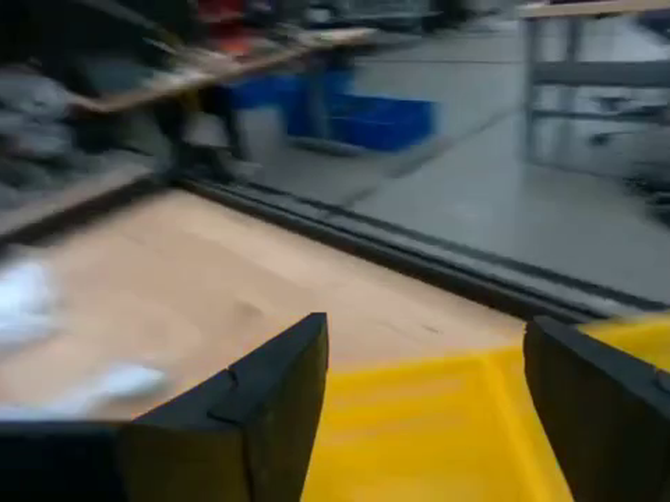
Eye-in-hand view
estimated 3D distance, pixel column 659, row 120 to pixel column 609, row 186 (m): 0.496
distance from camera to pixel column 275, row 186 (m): 2.994
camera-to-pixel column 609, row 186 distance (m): 2.179
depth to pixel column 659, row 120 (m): 2.240
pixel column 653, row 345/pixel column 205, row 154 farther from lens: pixel column 205, row 154
